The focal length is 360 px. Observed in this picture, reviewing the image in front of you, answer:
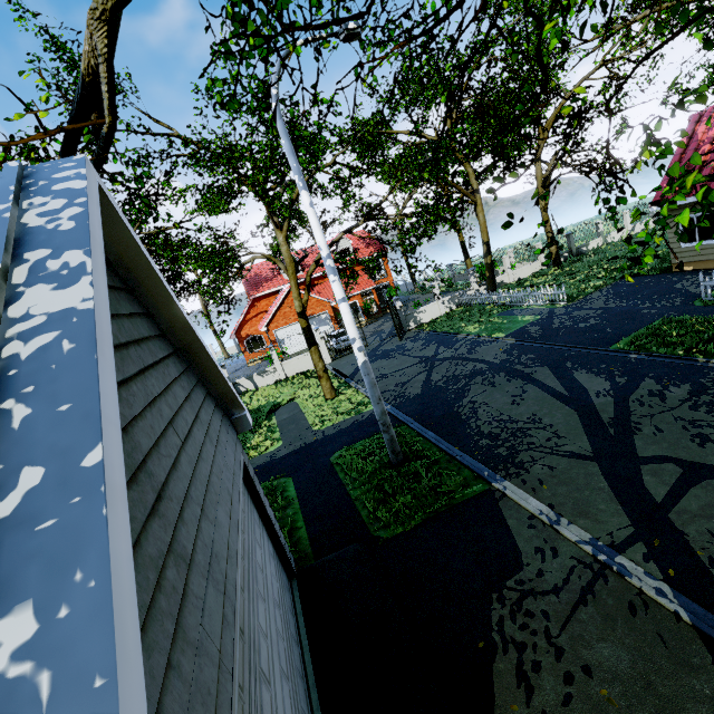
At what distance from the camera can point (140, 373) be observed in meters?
2.95

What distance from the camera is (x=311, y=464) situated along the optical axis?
11117mm

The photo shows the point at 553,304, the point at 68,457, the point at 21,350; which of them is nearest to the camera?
the point at 68,457

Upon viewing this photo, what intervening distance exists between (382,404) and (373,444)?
2.52 meters

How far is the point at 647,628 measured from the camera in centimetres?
438

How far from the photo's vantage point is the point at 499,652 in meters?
4.59

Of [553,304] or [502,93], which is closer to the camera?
[553,304]

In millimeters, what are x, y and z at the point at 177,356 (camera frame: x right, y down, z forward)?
(-2237, -7, 4461)

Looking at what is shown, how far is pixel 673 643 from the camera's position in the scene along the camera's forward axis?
416 centimetres

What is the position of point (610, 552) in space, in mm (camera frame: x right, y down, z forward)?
(3888, 2999, 5469)

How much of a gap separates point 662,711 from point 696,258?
19.7 m

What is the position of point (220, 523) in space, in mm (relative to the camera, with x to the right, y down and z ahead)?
(-1278, 1559, 3338)

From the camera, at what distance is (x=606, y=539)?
5699mm

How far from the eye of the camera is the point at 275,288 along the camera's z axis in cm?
3575

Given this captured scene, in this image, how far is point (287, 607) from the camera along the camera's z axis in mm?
5297

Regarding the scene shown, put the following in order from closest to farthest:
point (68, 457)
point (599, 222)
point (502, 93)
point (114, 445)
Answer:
point (68, 457) → point (114, 445) → point (502, 93) → point (599, 222)

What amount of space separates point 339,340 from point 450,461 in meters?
18.0

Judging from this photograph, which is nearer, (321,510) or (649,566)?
(649,566)

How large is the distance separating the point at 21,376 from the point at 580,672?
5982 millimetres

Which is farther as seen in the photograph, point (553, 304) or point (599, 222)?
point (599, 222)

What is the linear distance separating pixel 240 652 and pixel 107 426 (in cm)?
262

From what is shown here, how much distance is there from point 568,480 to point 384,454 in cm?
449

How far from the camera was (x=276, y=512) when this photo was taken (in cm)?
887
